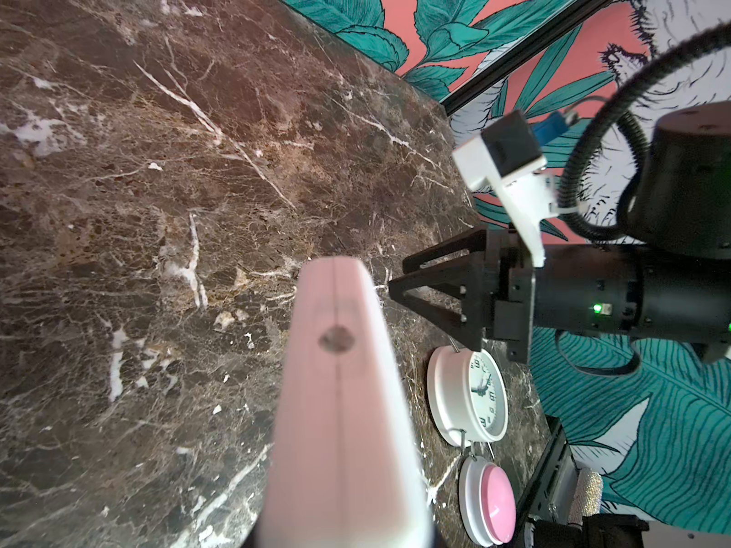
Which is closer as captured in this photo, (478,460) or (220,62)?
(220,62)

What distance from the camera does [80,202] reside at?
181 millimetres

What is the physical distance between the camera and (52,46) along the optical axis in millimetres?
189

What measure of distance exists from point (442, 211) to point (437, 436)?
1.146ft

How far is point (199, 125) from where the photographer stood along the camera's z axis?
257 millimetres

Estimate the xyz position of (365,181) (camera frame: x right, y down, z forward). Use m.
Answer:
(-0.003, -0.118, 0.420)

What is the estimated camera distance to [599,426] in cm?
67.1

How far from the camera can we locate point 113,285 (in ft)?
0.606

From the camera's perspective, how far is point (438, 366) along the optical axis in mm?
400

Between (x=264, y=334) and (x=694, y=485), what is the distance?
79.3 centimetres

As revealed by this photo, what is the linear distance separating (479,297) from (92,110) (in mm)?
296

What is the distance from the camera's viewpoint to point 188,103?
25.4 centimetres

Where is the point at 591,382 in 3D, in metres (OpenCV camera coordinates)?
(0.454, 0.204, 0.670)

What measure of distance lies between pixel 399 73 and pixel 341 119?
0.320 metres

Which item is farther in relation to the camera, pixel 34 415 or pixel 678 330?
pixel 678 330

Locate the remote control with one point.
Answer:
(339,403)

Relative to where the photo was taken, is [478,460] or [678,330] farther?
[478,460]

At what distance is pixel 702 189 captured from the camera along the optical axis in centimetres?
15.5
